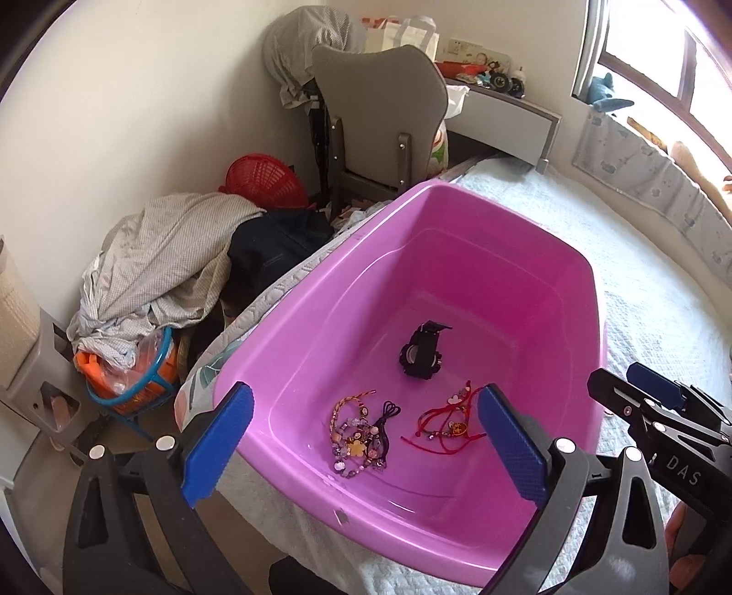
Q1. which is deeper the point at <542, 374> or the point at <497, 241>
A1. point at <497, 241>

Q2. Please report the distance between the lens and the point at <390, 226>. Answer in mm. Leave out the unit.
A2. 278

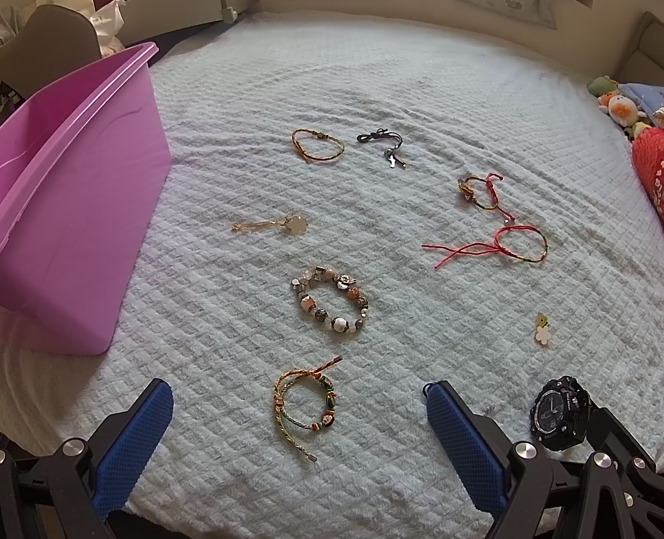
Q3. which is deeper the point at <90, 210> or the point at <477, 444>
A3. point at <90, 210>

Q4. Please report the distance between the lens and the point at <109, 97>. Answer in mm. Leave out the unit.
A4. 193

